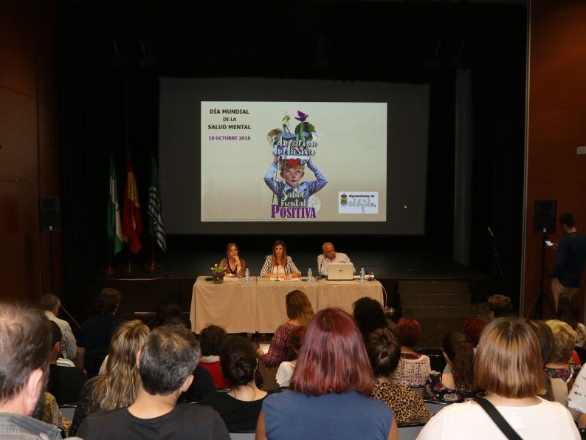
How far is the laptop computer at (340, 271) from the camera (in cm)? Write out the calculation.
Endpoints: (327, 271), (355, 271)
Real size ≈ 31.0 cm
Apparent size = 355 - 327 = 28 px
Focal length ≈ 700 px
Distance from the camera = focal length · real size / apparent size = 700 · 31.0 / 28 = 775.0 cm
